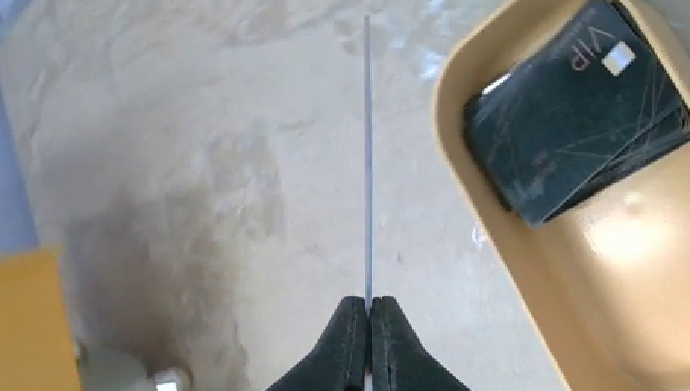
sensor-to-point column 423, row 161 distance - 36.1 centimeters
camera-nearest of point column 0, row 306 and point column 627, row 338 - point column 627, row 338
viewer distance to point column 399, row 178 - 37.3 centimeters
